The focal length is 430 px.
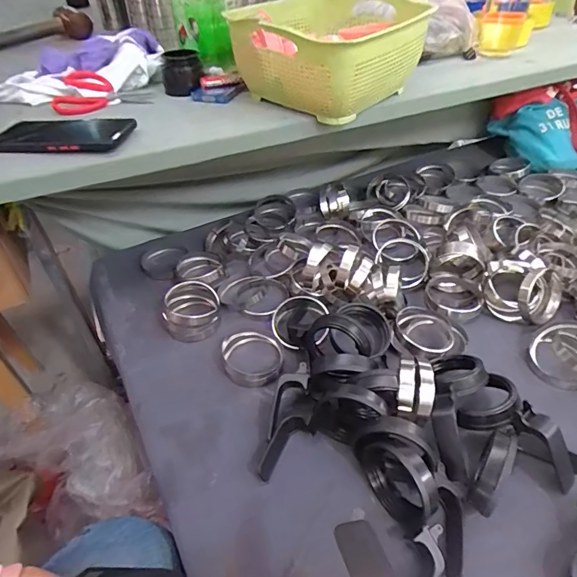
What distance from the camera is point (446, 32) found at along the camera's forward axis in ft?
2.555

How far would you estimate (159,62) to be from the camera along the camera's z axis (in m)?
0.703

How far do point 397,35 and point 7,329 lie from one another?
0.945 meters

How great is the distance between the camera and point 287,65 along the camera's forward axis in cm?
55.6

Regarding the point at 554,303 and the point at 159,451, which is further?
the point at 554,303

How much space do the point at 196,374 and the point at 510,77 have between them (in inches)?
26.95

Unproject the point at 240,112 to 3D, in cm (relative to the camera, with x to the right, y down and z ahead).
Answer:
(-7.2, -26.1, 63.6)

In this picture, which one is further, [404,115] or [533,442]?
[404,115]

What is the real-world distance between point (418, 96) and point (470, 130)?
33.3cm

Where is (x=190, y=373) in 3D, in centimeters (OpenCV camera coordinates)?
(-11.6, 10.1, 51.0)

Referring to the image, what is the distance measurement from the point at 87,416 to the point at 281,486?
0.552 m

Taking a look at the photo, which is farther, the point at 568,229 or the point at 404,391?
the point at 568,229

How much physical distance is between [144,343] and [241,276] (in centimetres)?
16.5

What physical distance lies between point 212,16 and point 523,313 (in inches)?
26.19

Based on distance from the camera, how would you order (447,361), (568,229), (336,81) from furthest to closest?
(568,229) → (336,81) → (447,361)

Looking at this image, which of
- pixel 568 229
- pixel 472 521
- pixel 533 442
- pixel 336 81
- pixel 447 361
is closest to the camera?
pixel 472 521

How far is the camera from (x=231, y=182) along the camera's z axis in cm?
79.1

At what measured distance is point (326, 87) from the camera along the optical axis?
538 mm

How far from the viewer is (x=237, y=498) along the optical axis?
40.0 centimetres

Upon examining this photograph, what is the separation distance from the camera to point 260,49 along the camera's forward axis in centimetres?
55.3

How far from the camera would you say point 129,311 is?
1.919 ft

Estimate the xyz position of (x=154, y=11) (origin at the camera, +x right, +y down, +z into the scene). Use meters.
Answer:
(-0.273, -0.565, 0.876)

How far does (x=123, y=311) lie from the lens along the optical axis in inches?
23.00
